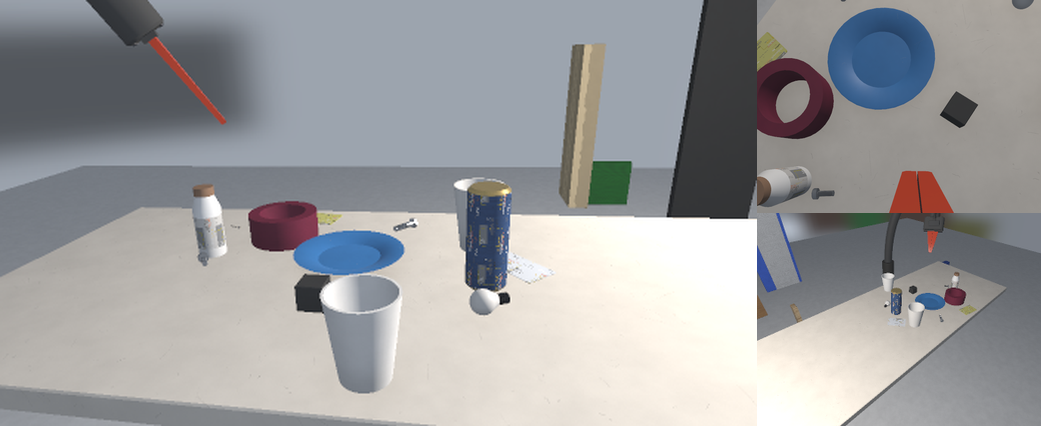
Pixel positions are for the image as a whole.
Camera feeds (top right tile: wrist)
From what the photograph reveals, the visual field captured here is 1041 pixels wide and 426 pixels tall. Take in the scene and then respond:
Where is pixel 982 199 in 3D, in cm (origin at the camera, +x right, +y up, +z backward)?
(11.5, -12.8, -33.5)

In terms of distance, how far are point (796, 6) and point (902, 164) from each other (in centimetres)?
31.9

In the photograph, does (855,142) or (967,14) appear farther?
(967,14)

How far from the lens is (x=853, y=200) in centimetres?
34.1

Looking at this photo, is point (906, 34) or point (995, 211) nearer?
point (995, 211)

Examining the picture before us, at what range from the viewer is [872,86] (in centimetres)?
36.8

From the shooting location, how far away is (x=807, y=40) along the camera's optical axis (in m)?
0.392

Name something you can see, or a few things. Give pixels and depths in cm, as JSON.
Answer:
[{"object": "card", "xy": [758, 57], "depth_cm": 38.9}, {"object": "cube", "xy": [959, 109], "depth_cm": 32.6}, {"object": "plate", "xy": [881, 59], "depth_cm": 37.6}, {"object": "bottle", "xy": [773, 187], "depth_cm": 26.0}, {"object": "bolt", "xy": [821, 193], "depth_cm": 33.4}]

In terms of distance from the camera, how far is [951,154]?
1.142 ft

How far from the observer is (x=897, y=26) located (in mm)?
380

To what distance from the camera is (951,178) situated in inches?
13.46

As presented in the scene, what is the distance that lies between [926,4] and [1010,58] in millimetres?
158

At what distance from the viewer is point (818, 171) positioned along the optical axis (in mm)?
351

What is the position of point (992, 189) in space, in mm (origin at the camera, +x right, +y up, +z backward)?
(129, -115, -337)

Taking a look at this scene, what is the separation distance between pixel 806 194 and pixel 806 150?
2.48 inches

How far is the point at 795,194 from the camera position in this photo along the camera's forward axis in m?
0.306

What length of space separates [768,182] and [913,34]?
0.282 meters
